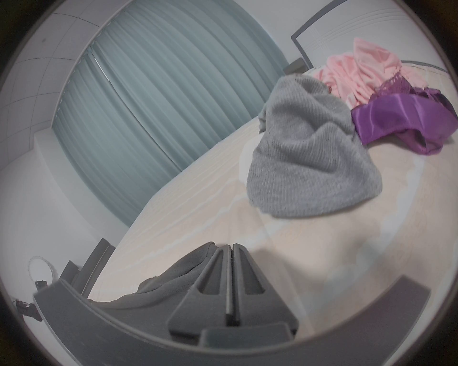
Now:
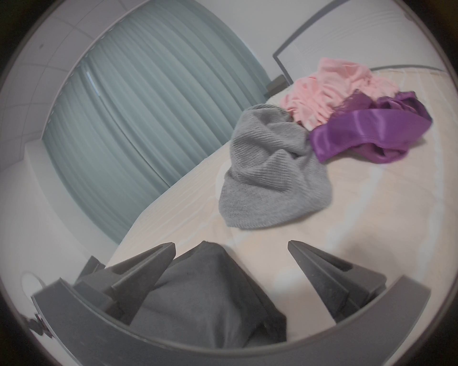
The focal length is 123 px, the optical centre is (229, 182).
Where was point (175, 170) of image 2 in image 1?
[188, 154]
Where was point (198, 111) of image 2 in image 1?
[212, 93]
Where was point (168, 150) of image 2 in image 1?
[180, 134]
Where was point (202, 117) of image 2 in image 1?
[216, 100]
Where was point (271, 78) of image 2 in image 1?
[289, 61]
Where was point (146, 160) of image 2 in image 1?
[158, 144]
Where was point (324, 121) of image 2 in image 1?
[364, 102]
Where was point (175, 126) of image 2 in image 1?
[188, 109]
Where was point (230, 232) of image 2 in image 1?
[260, 220]
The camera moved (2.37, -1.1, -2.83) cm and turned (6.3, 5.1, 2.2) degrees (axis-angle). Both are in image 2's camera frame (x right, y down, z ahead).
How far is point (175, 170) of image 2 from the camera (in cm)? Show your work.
Same point in image 1: (188, 154)
Lens distortion: small
Without the rotation = (188, 154) rotated by (-6.3, -5.1, -2.2) degrees = (175, 169)
Disparity in y = 169 − 170 = -1 px, too small to triangulate
Estimated depth ≈ 132.8 cm
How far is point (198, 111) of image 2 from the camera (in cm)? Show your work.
Same point in image 1: (212, 93)
Lens distortion: too large to triangulate
Estimated depth ≈ 115.4 cm
